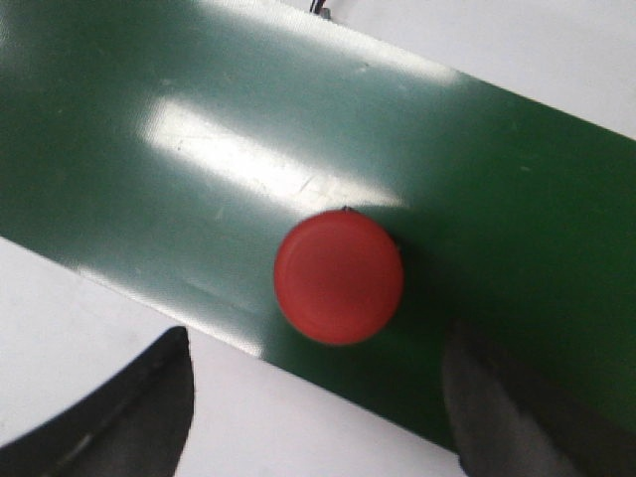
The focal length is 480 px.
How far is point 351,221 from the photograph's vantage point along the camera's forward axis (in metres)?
0.14

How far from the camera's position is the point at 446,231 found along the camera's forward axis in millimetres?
206

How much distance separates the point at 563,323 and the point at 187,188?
0.557 ft

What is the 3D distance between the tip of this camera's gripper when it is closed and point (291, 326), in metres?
0.10

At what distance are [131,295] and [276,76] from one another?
11.7 cm

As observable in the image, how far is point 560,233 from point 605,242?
0.02 metres

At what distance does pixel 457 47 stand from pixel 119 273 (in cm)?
21.1

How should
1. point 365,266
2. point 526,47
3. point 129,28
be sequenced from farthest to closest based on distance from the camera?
1. point 526,47
2. point 129,28
3. point 365,266

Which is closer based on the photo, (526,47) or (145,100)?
(145,100)

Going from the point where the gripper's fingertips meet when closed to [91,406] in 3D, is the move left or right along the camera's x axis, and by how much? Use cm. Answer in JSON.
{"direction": "left", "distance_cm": 3.8}

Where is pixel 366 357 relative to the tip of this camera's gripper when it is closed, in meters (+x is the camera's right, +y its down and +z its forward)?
(0.019, 0.024, 0.092)

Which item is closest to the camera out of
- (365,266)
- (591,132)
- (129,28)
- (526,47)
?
(365,266)

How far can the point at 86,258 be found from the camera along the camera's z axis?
0.22m

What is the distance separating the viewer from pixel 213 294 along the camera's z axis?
216mm

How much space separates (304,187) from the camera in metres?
0.21

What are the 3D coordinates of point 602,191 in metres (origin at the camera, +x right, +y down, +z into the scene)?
(0.114, -0.015, 0.199)

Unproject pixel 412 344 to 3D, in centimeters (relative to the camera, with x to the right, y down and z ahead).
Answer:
(3.9, 4.9, 20.8)

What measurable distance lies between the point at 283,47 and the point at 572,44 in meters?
0.16

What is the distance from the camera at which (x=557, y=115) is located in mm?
201

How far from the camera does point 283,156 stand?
0.21 m

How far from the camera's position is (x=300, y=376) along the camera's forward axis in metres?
0.21

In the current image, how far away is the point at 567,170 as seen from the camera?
20.1 centimetres

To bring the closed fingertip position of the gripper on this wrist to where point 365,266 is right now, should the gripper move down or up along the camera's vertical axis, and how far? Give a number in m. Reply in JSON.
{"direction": "up", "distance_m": 0.021}

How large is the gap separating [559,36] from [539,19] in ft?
0.05

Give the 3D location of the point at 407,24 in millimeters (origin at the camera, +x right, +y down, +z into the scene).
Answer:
(48, -114, 273)
